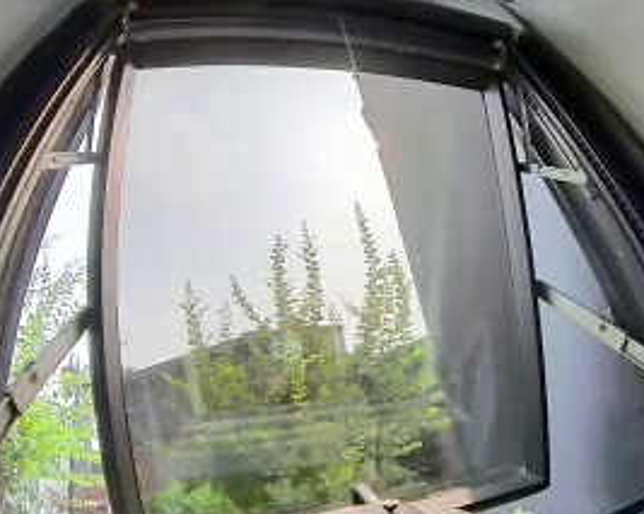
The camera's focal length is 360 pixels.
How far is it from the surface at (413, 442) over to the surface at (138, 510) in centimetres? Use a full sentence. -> As the crow flies, the surface at (413, 442) to the surface at (138, 510) is 43.5 centimeters.
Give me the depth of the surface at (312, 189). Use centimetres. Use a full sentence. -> Relative to the camera, the surface at (312, 189) sits at a depth of 59.4 centimeters.
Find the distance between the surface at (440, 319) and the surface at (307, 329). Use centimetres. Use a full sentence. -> The segment joining the surface at (440, 319) and the surface at (307, 329) has a length of 22.0 centimeters.
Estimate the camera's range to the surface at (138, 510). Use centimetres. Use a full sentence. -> The range from the camera to the surface at (138, 510) is 43.7 centimeters.
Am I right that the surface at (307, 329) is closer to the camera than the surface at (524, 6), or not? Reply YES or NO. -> YES.
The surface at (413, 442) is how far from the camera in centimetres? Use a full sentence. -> The camera sees the surface at (413, 442) at a depth of 52.2 centimeters.
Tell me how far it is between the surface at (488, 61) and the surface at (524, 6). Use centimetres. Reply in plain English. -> Straight-line distance, the surface at (488, 61) to the surface at (524, 6): 18.8 centimeters.
